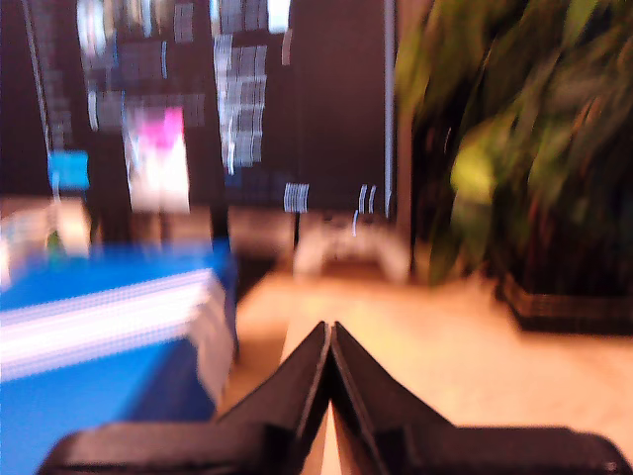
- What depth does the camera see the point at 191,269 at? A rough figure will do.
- Measured from the camera, the point at 191,269 is 37 cm away.
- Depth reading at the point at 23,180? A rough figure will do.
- Measured from the camera, the point at 23,180 is 61 cm away.
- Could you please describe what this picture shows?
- A blurry view from behind a pair of dark gripper fingers shows a light wooden desk with a blue and white object on the left, a dark screen and a pale game controller at the back, and a leafy green plant on the right.
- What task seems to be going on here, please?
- Unclear; the closed gripper is holding nothing visible.
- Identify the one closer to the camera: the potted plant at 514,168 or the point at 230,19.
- Between the point at 230,19 and the potted plant at 514,168, the nearer to the camera turns out to be the potted plant at 514,168.
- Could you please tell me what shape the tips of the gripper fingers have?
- They taper to narrow points.
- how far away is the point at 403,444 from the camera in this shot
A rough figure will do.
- The depth of the point at 403,444 is 6 cm.
